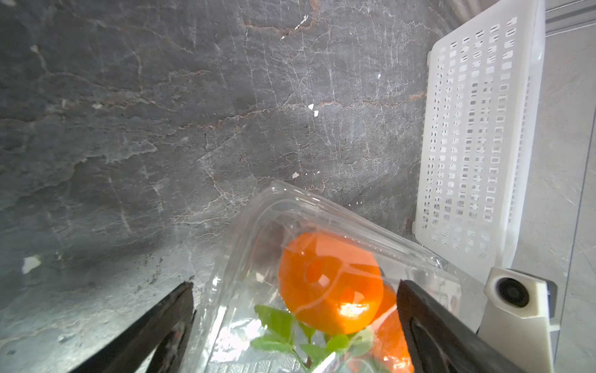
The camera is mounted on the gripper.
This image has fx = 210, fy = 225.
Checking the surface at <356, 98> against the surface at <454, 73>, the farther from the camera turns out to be the surface at <454, 73>.
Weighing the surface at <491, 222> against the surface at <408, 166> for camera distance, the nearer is the surface at <491, 222>.
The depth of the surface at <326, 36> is 0.170m.
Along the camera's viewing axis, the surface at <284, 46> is 0.145m out.
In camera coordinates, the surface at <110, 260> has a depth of 0.098m.
